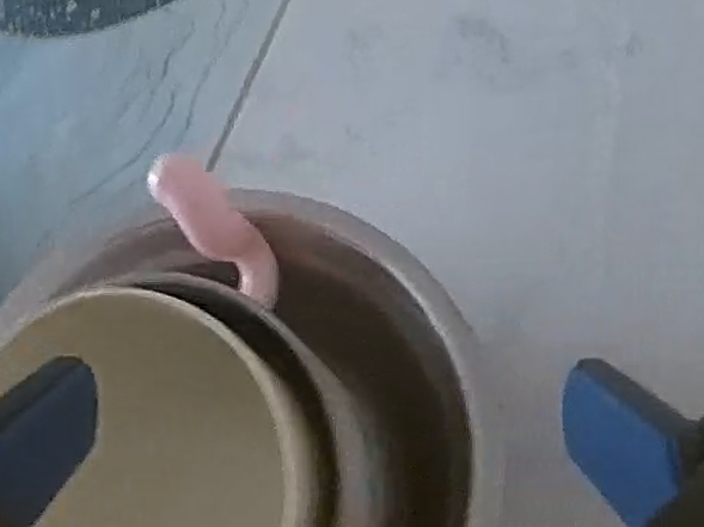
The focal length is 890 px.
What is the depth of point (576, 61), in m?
0.36
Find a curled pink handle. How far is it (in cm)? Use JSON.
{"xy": [183, 188], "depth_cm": 26.0}
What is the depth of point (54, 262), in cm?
31.3
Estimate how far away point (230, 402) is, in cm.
22.0
